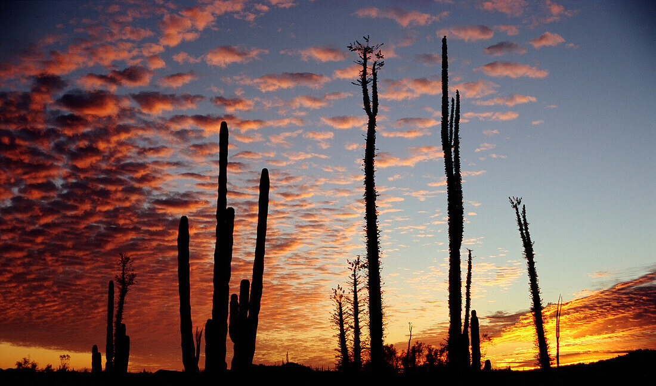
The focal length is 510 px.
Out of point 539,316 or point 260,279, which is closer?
point 260,279

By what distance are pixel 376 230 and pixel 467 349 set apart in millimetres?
6447

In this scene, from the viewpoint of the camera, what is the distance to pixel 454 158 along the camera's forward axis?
2283cm

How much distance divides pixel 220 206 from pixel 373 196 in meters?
8.08

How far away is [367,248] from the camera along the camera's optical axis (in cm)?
2183

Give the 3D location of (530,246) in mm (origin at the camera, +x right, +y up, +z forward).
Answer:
(12283, -3274, 30688)

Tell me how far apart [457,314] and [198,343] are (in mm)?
12925

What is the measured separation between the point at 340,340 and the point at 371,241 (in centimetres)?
2109

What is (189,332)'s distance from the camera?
15555 millimetres

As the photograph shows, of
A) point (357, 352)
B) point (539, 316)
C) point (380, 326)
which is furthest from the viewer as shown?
point (357, 352)

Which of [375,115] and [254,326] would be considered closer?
[254,326]

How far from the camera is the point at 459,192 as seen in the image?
22.5m

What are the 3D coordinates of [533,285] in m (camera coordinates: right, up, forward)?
(12.07, -5.45, 29.72)

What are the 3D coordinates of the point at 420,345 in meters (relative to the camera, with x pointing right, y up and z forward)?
(8.09, -13.29, 44.12)

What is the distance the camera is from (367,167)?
74.3 ft

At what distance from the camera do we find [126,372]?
19688mm

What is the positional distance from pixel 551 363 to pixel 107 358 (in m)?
27.3

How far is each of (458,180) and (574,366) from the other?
9.14 meters

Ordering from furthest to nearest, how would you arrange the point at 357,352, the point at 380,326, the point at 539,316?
the point at 357,352
the point at 539,316
the point at 380,326

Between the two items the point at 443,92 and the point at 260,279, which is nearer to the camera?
the point at 260,279

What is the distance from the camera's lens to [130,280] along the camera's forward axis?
39.4m

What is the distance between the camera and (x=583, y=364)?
2175 centimetres

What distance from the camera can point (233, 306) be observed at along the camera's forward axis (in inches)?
650
